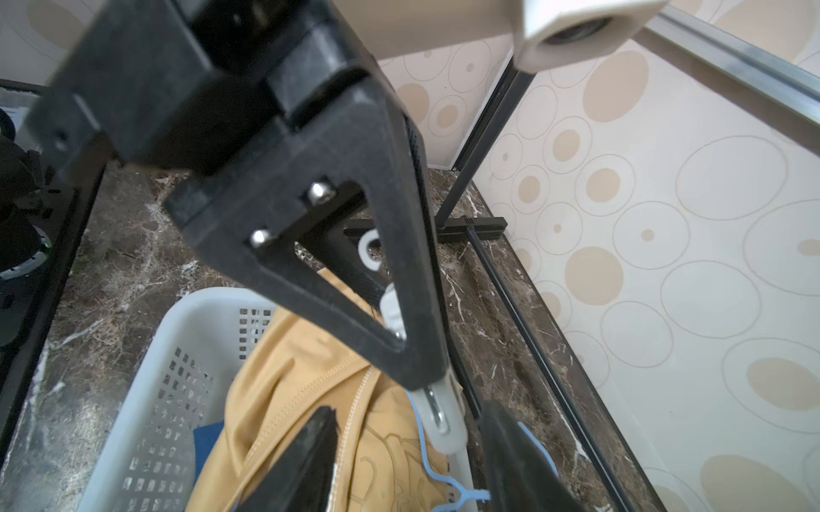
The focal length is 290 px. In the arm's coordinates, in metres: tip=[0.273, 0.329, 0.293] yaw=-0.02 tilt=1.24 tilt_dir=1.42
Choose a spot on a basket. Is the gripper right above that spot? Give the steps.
Basket: pixel (212, 327)
Going straight down, the gripper lands at: (410, 417)
Gap right in the picture ≈ -0.124 m
Gap up in the picture ≈ 0.107 m
Picture right, in the arm's axes = (cos(yaw), sin(yaw)) = (cos(-0.02), sin(-0.02)) = (1.000, -0.020)
Picture up, in the arm's axes = (-sin(yaw), cos(yaw)) = (0.020, 1.000)
Move = gap right × picture right + gap up × picture up = -0.124 × (1.000, -0.020) + 0.107 × (0.020, 1.000) = (-0.122, 0.109) m
Target = tip + move = (0.273, 0.329) + (-0.122, 0.109) = (0.151, 0.438) m
Distance to move = √((-0.122)² + 0.109²) = 0.164 m
Lined up (within 0.02 m)? 0.164 ≥ 0.02, so no
